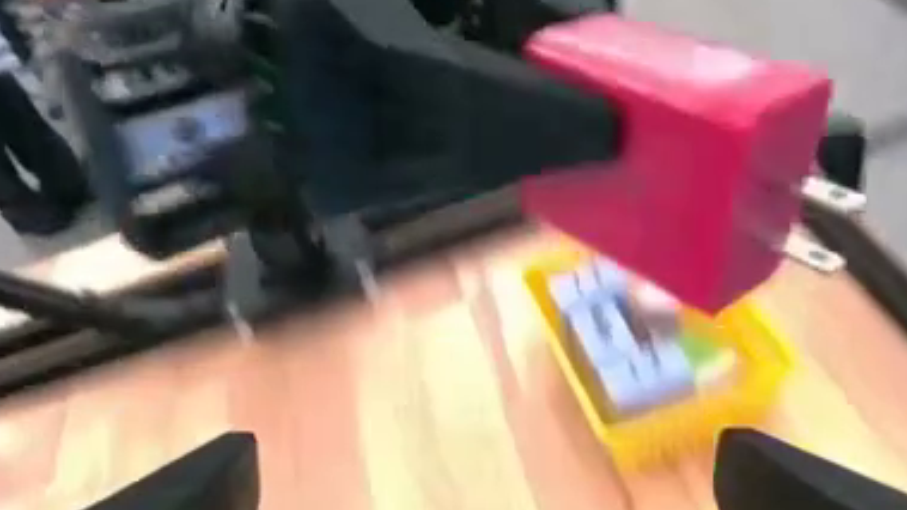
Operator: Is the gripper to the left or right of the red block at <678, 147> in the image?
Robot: left
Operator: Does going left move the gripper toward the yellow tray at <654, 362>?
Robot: no
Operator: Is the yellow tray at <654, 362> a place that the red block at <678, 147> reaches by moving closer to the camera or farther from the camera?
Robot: farther
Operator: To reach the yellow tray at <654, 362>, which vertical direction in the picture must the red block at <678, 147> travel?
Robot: down
